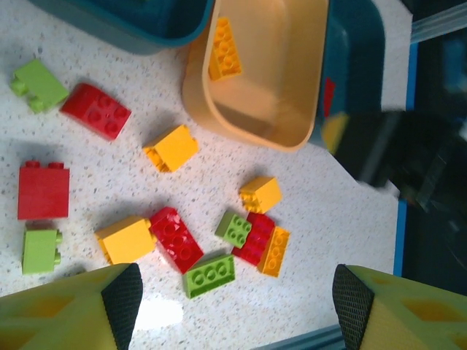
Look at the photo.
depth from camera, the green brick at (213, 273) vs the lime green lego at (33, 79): farther
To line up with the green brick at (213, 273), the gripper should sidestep left.
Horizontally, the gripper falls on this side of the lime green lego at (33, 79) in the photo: right
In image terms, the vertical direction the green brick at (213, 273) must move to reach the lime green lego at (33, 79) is up.
